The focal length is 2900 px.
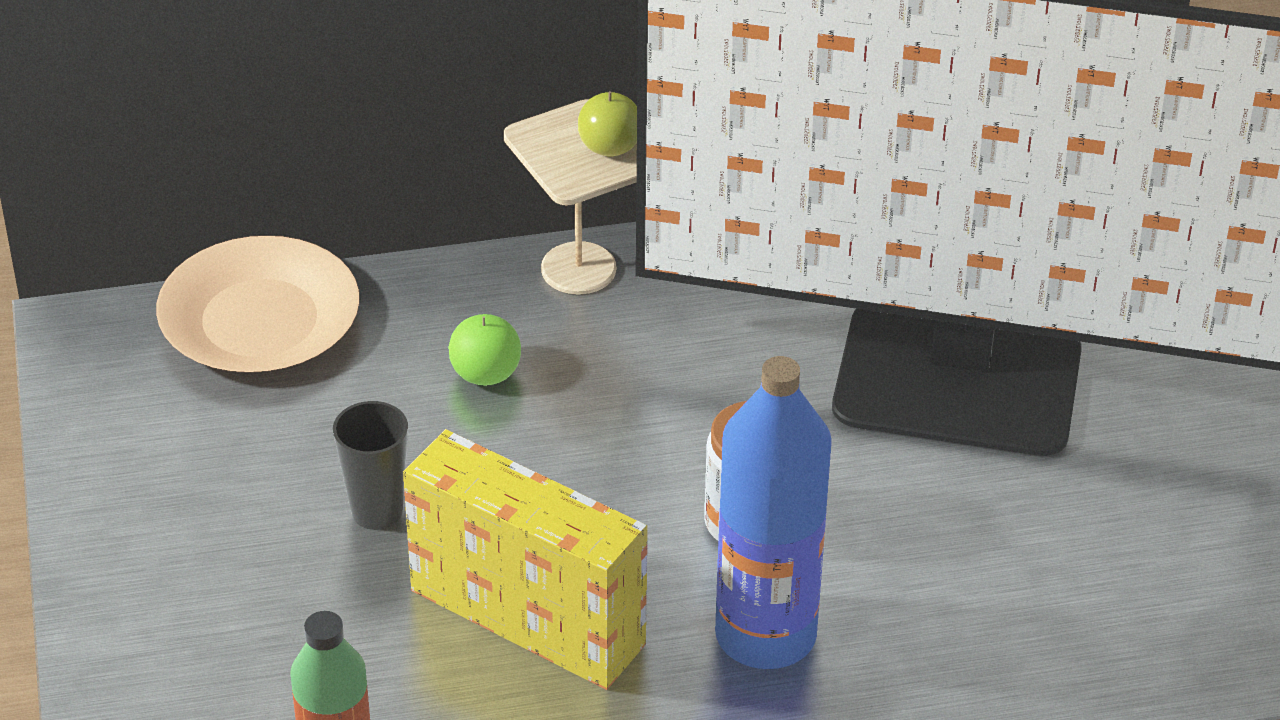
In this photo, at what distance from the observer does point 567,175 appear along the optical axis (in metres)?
2.70

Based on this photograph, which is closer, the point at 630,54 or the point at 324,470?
the point at 324,470

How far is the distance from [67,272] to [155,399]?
43.1 centimetres

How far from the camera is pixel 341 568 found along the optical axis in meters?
2.54

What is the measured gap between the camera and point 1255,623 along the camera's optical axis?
2507mm

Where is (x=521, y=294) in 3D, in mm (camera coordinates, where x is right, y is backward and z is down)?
(-115, -2806, -63)

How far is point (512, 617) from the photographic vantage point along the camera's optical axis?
246.0 centimetres

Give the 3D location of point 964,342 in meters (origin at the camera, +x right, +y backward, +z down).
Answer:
(0.302, -2.697, -0.016)

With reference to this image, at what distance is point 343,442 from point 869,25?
0.58 metres

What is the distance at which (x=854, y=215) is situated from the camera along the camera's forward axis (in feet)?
8.55

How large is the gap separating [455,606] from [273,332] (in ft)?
1.31

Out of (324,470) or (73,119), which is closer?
(324,470)

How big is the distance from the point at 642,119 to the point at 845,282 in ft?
0.82

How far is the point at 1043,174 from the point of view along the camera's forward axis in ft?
8.30

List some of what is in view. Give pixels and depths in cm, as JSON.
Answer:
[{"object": "plate", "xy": [257, 303], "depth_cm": 278.8}, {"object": "cup", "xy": [373, 461], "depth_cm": 250.7}]

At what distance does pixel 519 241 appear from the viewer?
2.86m

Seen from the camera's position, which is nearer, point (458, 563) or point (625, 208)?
point (458, 563)

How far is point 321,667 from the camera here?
2.27m
